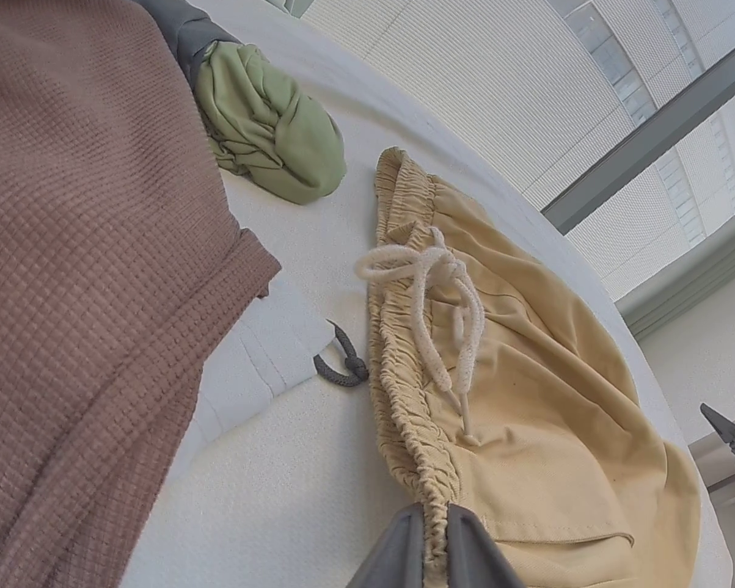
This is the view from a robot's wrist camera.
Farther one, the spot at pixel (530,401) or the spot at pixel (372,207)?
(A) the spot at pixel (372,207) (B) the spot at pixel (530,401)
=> (A)
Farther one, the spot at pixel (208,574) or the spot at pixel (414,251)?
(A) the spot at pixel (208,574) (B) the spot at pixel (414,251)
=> (B)
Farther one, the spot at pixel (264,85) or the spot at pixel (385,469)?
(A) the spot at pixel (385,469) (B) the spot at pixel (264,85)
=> (B)
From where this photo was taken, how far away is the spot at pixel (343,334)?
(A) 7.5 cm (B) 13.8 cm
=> (B)
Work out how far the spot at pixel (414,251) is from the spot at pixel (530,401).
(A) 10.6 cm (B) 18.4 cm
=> (A)
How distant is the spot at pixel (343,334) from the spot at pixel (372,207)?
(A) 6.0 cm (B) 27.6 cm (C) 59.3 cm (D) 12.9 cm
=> (D)
